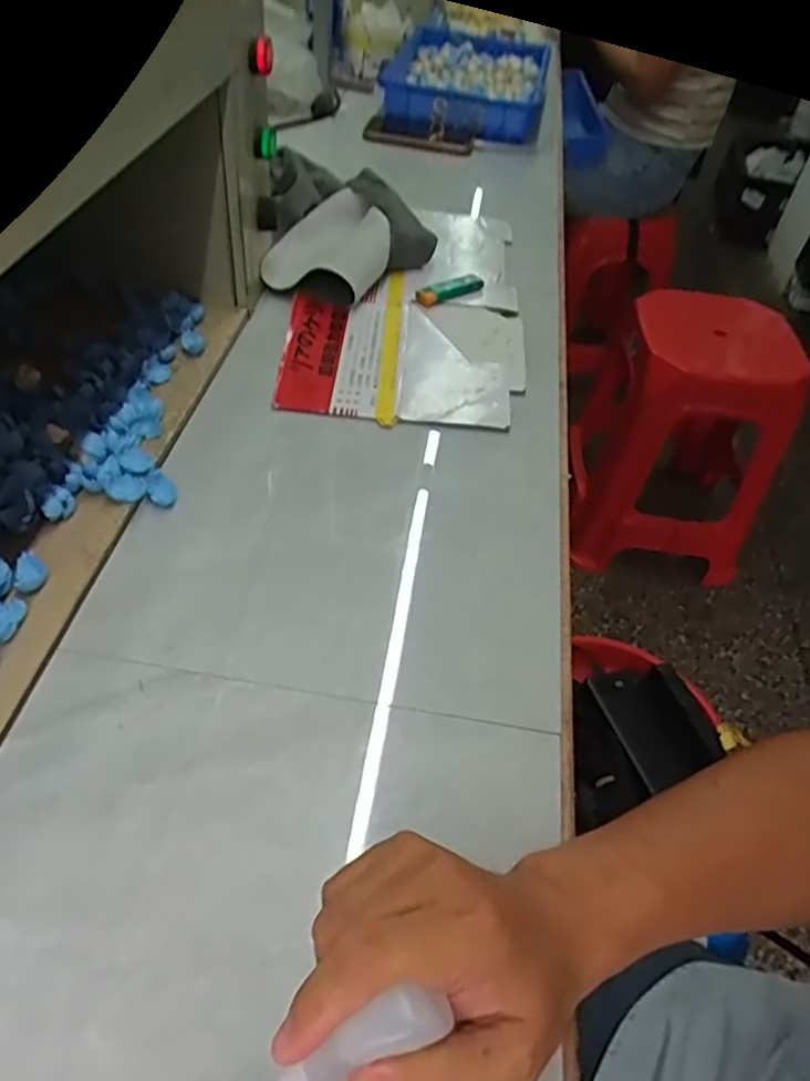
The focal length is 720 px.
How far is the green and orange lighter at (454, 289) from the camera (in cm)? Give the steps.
Edge pixels: (416, 301), (483, 280)
True span ≈ 7.4 cm
Span in the image = √((483 − 416)² + (301 − 280)²) = 70 px
Distance = focal length × true span ÷ span in the image = 720 × 7.4 ÷ 70 = 76.1 cm
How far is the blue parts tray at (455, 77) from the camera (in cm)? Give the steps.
Edge pixels: (380, 71), (544, 100)
True span ≈ 27.2 cm
Span in the image = √((544 − 380)² + (100 − 71)²) = 167 px
Distance = focal length × true span ÷ span in the image = 720 × 27.2 ÷ 167 = 117.3 cm
